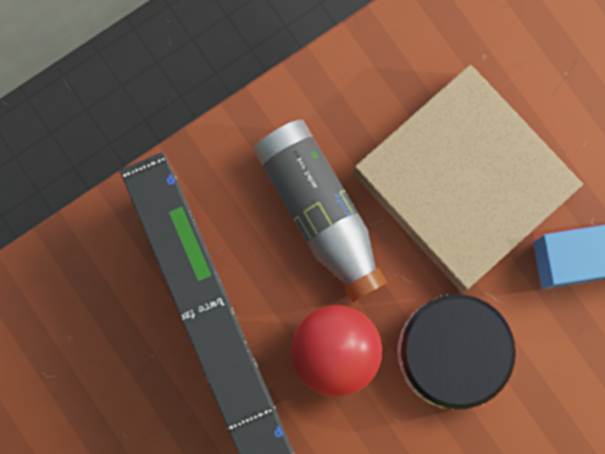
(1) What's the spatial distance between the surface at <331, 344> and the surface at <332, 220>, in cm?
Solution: 9.5 cm
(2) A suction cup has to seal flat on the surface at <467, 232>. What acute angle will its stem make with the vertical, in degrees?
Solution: 0°
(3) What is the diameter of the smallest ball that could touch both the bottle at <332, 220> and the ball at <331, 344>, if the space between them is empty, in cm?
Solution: 0.6 cm
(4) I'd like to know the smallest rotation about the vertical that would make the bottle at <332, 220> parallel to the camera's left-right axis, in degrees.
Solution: 60°
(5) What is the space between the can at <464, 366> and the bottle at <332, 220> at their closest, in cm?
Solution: 3.0 cm
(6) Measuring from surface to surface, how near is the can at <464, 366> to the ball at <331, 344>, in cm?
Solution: 1.5 cm
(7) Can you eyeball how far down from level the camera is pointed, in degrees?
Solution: 82°
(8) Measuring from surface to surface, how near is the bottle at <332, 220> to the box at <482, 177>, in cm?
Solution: 1.5 cm
